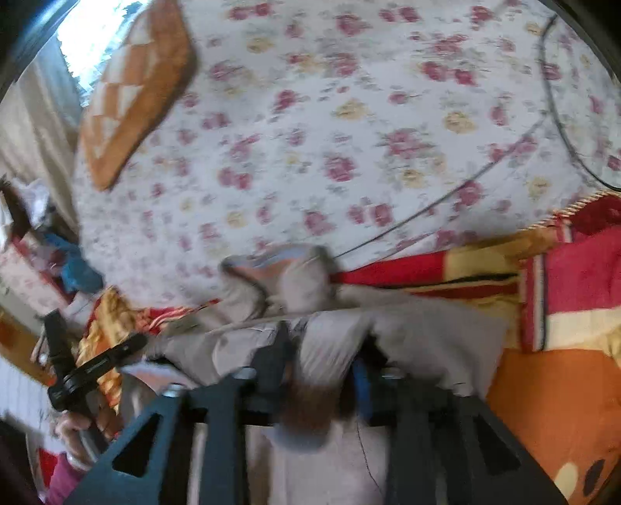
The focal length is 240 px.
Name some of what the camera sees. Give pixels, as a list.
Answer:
- dark cable (559, 128)
- orange checked cushion (132, 89)

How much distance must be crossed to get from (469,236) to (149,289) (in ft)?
1.95

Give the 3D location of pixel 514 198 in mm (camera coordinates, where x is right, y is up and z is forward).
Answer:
(183, 62, 156)

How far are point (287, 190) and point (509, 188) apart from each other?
21.8cm

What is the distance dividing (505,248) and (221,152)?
0.33m

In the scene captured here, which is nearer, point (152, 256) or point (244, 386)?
point (244, 386)

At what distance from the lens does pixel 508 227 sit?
173 mm

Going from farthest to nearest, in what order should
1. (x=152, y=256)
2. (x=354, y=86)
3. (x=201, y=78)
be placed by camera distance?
(x=152, y=256), (x=201, y=78), (x=354, y=86)

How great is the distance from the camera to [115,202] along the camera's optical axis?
14.87 inches

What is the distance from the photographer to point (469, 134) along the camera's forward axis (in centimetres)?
14.7

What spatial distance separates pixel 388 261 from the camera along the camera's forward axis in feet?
0.77

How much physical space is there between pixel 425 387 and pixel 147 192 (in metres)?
0.45

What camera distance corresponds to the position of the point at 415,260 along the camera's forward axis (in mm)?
220

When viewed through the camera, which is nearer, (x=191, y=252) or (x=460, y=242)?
(x=460, y=242)

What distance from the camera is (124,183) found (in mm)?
332

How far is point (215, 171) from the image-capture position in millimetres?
267

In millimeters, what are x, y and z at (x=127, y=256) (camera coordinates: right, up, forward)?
(-467, 24, 458)

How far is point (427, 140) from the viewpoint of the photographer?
166 millimetres
